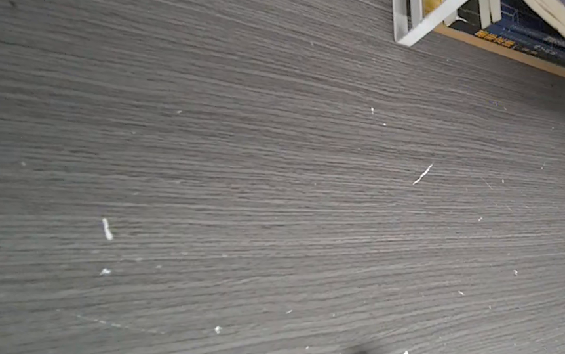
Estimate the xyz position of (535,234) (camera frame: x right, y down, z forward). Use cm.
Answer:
(21.5, 4.6, 33.4)

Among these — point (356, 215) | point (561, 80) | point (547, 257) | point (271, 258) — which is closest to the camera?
point (271, 258)

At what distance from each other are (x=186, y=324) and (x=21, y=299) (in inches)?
2.48

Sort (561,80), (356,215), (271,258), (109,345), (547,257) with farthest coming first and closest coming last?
(561,80)
(547,257)
(356,215)
(271,258)
(109,345)

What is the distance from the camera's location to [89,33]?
0.257m

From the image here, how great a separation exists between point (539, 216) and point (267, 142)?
24.2 cm

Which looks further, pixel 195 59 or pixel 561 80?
pixel 561 80

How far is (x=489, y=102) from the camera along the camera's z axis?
1.120ft

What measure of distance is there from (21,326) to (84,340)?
0.022 metres

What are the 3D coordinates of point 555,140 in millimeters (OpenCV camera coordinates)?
(256, -34, 363)

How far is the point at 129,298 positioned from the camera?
0.239 m

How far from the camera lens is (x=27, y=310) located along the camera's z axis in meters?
0.228

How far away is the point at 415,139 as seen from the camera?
30.9 cm

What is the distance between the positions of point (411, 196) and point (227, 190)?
12.2 cm

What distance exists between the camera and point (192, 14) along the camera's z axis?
0.900ft

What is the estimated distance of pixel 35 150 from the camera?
0.789ft

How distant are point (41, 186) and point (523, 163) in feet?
1.058

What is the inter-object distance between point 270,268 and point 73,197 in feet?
0.307

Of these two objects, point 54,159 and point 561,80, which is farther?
point 561,80

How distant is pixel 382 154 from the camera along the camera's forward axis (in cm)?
29.7

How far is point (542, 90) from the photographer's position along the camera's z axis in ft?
1.211

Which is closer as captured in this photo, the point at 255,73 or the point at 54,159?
the point at 54,159

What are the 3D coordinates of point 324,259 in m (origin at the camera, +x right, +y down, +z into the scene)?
(0.027, 0.046, 0.271)
